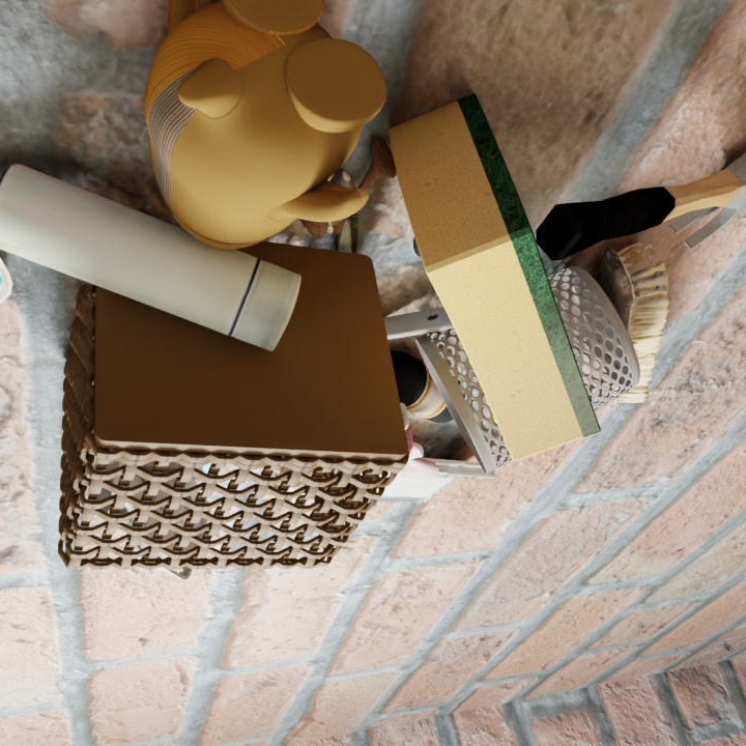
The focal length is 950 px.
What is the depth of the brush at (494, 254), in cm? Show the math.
Edges: (423, 113), (557, 446)
Real size parallel to the image plane ≈ 29.0 cm
Size in pixels = √((557 - 423)² + (446 - 113)²) = 359 px
Depth = focal length · real size / size in pixels = 950 · 29.0 / 359 = 76.7 cm
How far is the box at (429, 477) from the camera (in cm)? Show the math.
Edges: (380, 500), (491, 474)
Real size parallel to the image plane ≈ 15.5 cm
Size in pixels = √((491 - 380)² + (500 - 474)²) = 114 px
Depth = focal length · real size / size in pixels = 950 · 15.5 / 114 = 129.2 cm
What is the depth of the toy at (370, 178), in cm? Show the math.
Edges: (390, 149), (314, 237)
Real size parallel to the image plane ≈ 9.7 cm
Size in pixels = √((390 - 314)² + (237 - 149)²) = 116 px
Depth = focal length · real size / size in pixels = 950 · 9.7 / 116 = 79.4 cm
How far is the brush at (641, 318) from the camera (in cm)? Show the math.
Edges: (621, 248), (645, 399)
Real size parallel to the image plane ≈ 17.1 cm
Size in pixels = √((645 - 621)² + (399 - 248)²) = 153 px
Depth = focal length · real size / size in pixels = 950 · 17.1 / 153 = 106.2 cm
